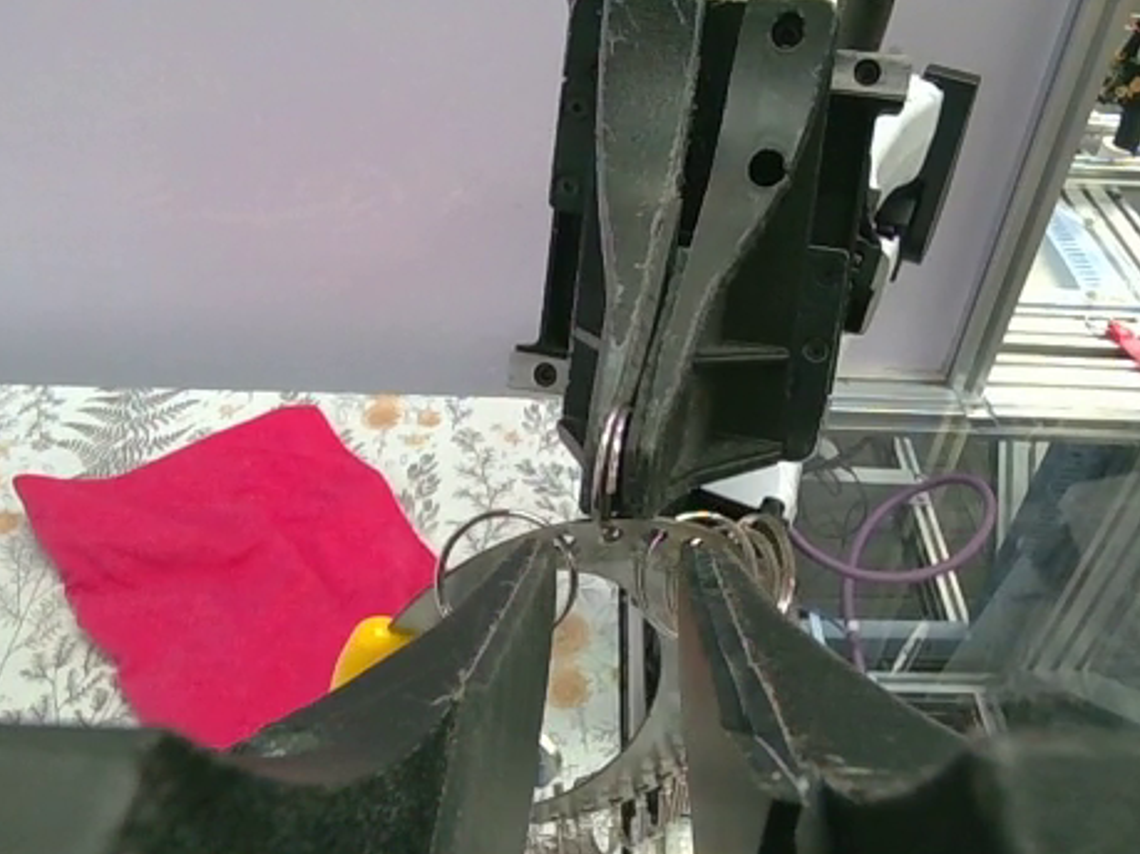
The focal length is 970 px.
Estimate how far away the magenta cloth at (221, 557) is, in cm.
61.4
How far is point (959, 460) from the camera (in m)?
0.79
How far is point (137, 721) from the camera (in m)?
0.56
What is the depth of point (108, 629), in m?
0.59
